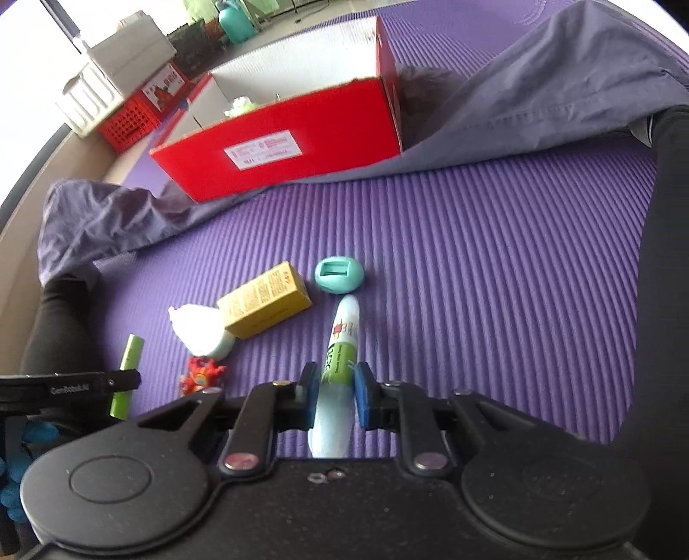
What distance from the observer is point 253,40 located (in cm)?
101.6

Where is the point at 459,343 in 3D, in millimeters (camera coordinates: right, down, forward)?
(83, 34, 209)

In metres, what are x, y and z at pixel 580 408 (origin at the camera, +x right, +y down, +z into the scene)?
(0.158, 0.074, 0.155)

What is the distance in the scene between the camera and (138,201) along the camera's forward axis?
0.38m

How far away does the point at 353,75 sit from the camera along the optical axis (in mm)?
391

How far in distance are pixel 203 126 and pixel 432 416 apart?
1.542 ft

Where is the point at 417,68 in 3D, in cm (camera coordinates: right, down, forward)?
(11.5, -32.6, 37.0)

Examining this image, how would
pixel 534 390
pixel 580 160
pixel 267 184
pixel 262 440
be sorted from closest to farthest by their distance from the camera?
pixel 262 440
pixel 534 390
pixel 580 160
pixel 267 184

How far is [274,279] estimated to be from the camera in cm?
25.0

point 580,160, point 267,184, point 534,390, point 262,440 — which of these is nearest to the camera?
point 262,440

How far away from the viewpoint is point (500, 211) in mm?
243

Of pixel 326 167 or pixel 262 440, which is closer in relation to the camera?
pixel 262 440

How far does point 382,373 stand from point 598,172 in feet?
0.93

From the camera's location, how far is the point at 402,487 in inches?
1.97

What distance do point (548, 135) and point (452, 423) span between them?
0.29 meters

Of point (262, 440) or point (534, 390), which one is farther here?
point (534, 390)

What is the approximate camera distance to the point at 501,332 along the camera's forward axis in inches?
7.87

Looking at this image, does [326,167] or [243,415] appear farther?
[326,167]

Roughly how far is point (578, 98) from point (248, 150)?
0.35 m

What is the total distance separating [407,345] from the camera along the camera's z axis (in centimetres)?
22.1

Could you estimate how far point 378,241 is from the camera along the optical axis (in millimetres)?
272

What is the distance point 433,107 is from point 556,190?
171mm

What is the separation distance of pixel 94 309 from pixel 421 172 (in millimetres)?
510
